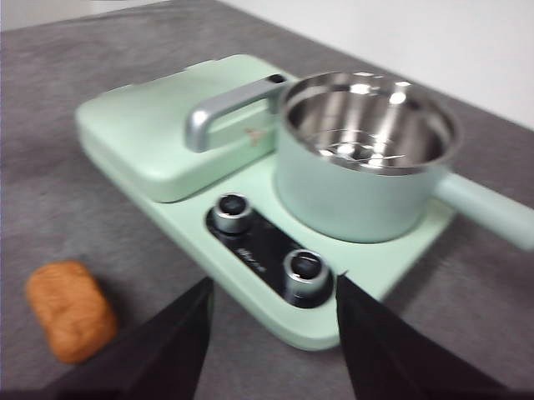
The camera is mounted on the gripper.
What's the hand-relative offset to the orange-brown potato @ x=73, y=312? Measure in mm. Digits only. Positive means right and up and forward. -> -149, -107, 126
